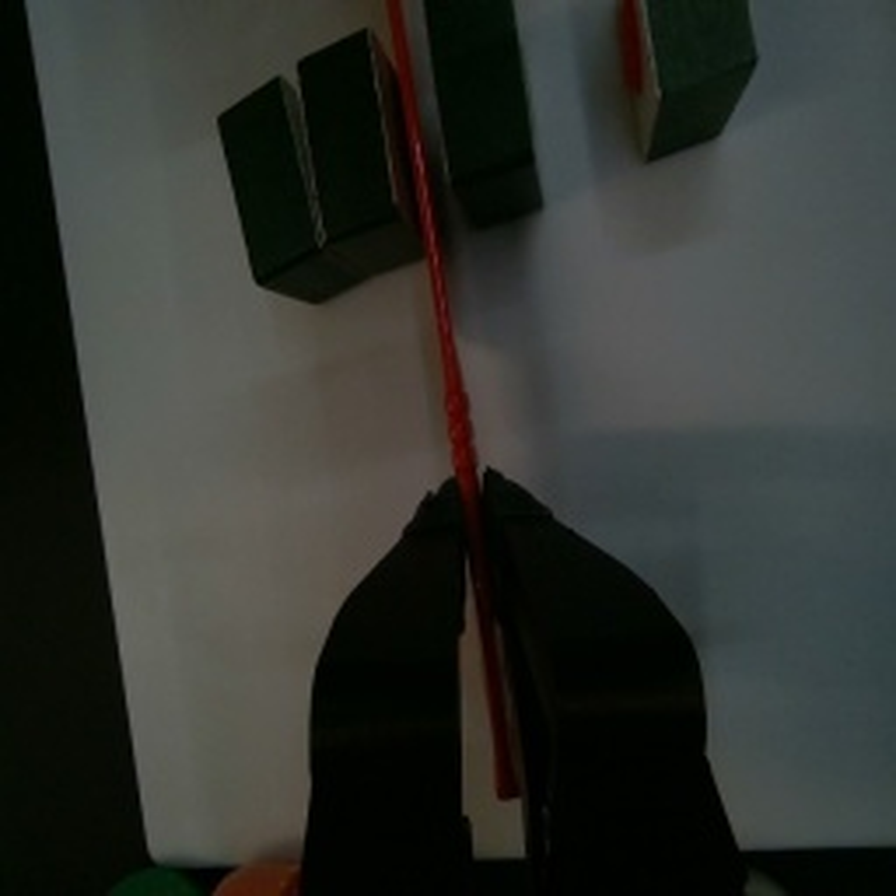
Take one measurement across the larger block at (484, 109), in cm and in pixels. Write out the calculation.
True size ≈ 2.0 cm
Edge pixels: (443, 115), (526, 103)
Size in pixels = √((526 − 443)² + (115 − 103)²) = 84 px
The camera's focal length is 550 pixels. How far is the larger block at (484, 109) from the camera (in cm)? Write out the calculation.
Depth = focal length × true size / size in pixels = 550 × 2.0 / 84 = 13.1 cm
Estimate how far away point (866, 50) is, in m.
0.144
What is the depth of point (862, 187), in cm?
14.6
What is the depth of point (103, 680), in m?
0.222
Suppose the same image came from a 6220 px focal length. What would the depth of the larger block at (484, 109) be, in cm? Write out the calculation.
Depth = focal length × true size / size in pixels = 6220 × 2.0 / 84 = 148.1 cm
